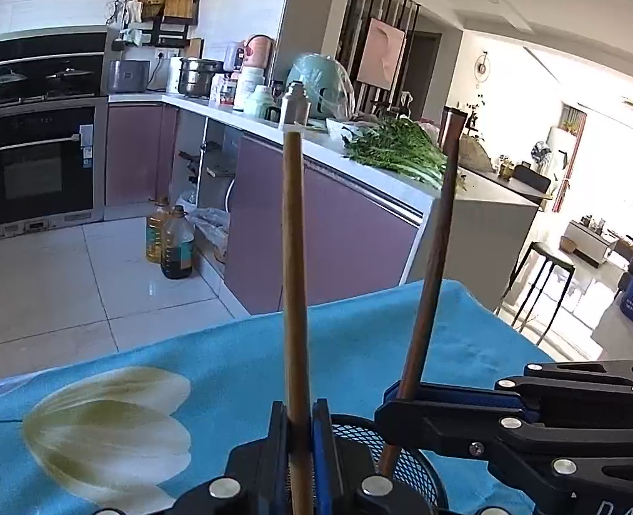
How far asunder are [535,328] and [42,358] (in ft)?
9.453

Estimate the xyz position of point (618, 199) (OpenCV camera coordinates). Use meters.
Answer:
(4.188, -0.984, 4.105)

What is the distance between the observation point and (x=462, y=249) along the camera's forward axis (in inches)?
33.87

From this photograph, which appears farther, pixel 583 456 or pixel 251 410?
pixel 251 410

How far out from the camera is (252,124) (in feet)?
4.039

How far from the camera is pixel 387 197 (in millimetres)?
815

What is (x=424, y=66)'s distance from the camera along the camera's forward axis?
13.266 feet

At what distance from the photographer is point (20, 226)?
5.855ft

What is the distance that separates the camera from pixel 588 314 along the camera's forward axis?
2.968 meters

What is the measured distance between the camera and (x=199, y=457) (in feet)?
0.755

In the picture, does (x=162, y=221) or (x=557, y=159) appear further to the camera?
(x=557, y=159)

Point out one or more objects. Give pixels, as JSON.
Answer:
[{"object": "light brown chopstick", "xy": [294, 286]}, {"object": "black mesh holder", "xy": [418, 467]}]

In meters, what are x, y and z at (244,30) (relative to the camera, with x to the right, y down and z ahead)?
(-0.371, -1.274, 1.842)

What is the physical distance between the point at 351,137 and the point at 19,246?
6.267 ft

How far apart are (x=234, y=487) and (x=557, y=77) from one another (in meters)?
6.312

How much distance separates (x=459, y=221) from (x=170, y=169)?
1807mm

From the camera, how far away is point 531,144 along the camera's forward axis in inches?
202.87

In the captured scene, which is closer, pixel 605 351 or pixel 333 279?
pixel 333 279
